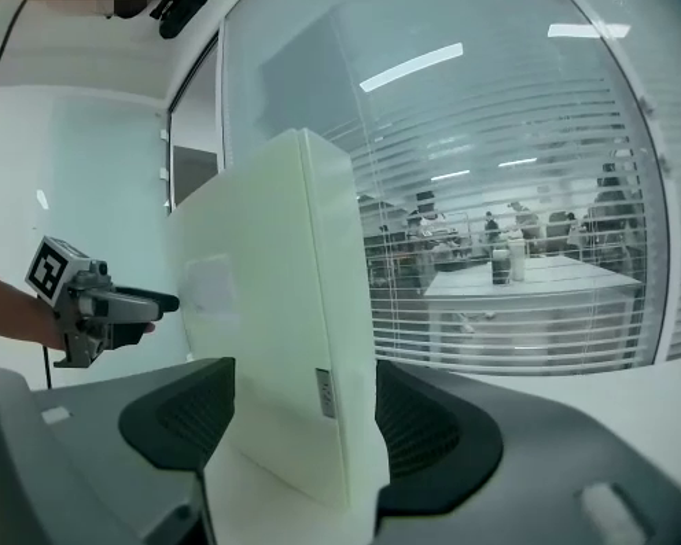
how much further is point x=177, y=137 than point x=382, y=224 from the cam
[cm]
56.5 cm.

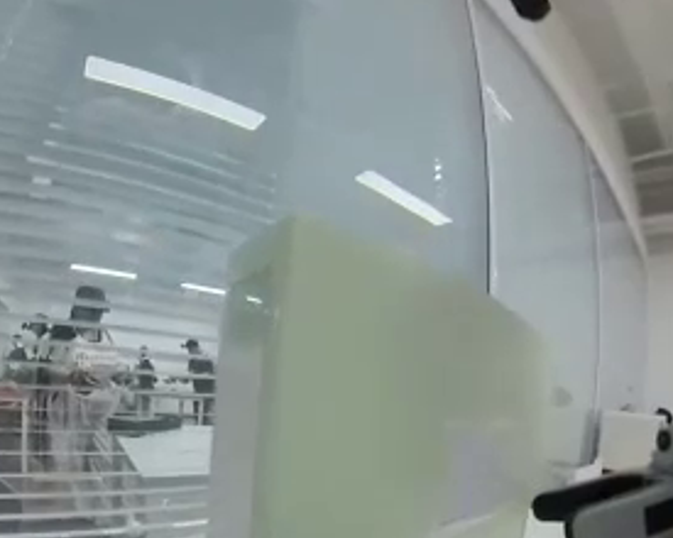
how much further is point x=316, y=147 than point x=94, y=289 from the cam
[cm]
23.1 cm.

